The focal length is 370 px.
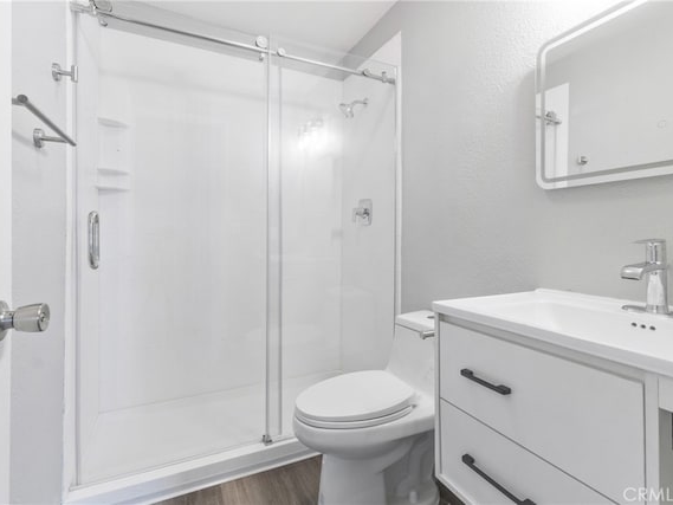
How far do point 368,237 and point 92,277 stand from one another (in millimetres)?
1464

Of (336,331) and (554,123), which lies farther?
(336,331)

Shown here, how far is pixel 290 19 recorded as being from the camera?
218 cm

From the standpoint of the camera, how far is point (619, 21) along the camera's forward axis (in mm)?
1025

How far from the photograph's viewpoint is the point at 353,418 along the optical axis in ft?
4.11

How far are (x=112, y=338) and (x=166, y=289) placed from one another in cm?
38

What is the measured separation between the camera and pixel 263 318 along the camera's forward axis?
2.26m

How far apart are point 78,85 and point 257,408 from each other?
5.83 feet

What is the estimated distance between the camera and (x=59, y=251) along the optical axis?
1.40m

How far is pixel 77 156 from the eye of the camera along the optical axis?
1.57 m

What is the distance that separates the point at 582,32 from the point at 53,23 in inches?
68.2

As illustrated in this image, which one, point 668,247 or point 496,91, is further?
point 496,91

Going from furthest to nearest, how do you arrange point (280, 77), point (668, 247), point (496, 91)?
1. point (280, 77)
2. point (496, 91)
3. point (668, 247)

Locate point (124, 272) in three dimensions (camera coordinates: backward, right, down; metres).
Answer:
(-2.12, -1.20, 0.11)

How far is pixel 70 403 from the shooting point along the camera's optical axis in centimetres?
154

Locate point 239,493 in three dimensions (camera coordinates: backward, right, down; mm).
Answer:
(-1569, -408, 1018)

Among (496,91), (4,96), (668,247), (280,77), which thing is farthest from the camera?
(280,77)

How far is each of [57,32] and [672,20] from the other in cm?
190

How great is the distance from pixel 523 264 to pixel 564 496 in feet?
2.58

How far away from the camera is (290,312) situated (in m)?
2.19

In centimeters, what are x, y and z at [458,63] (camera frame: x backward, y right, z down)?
(-160, 53, -83)

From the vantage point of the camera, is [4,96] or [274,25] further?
[274,25]

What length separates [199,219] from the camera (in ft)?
7.47
